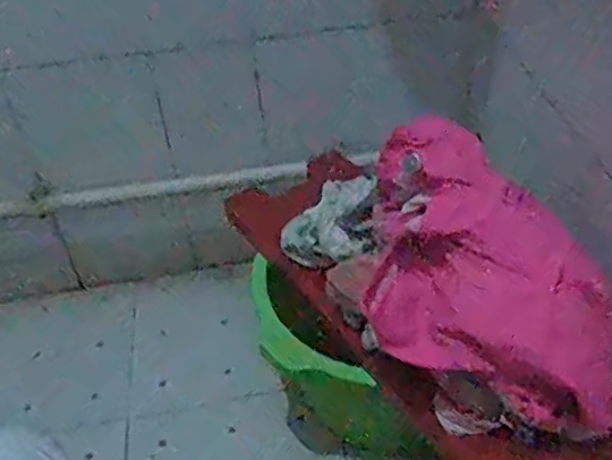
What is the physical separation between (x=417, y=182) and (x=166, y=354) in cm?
53.4

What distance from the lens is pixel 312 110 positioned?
3.233 ft

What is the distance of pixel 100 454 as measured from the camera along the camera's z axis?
0.896 meters

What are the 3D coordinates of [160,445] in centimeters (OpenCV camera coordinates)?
(-18.7, 27.8, 90.8)

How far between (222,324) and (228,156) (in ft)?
0.803

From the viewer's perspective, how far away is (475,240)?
1.957ft

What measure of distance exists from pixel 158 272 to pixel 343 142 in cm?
34.8

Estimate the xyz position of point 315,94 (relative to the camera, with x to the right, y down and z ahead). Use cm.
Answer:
(1.4, -19.1, 97.9)

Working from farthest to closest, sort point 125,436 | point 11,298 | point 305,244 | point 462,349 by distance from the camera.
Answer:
point 11,298 → point 125,436 → point 305,244 → point 462,349

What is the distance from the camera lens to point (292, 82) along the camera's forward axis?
3.141ft

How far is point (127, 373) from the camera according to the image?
0.978 metres

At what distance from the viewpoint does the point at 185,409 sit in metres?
0.945

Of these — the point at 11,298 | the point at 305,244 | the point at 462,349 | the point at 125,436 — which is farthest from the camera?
the point at 11,298

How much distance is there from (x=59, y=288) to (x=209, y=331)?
230 millimetres

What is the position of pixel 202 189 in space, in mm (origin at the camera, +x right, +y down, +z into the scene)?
(-152, -59, 1029)

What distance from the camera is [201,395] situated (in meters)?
0.961

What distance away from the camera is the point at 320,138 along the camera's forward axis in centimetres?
101.3

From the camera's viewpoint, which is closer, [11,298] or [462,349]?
[462,349]

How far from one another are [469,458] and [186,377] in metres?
0.466

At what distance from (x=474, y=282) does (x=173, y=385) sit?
1.713 ft

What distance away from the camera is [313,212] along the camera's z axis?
2.567 feet

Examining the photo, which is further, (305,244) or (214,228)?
(214,228)

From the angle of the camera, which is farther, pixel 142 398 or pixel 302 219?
pixel 142 398
